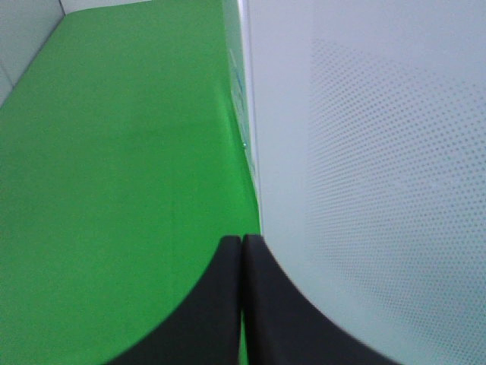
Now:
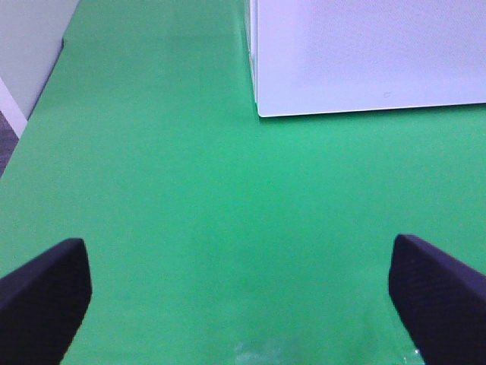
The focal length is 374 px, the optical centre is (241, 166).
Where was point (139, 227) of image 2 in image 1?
out of view
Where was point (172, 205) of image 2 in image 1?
out of view
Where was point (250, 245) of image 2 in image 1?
out of view
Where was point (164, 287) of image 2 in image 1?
out of view
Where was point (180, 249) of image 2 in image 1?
out of view
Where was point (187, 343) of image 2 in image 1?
out of view
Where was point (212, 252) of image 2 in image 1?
out of view
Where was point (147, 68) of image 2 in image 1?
[94, 186]
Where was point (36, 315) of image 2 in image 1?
on the gripper
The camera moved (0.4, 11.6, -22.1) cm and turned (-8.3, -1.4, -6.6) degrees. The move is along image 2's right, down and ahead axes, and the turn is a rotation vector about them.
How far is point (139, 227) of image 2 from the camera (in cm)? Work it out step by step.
Same point in image 1: out of view, so can't triangulate
Depth ~ 44.7 cm
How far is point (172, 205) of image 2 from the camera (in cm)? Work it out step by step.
Same point in image 1: out of view, so can't triangulate
Depth ~ 46.8 cm
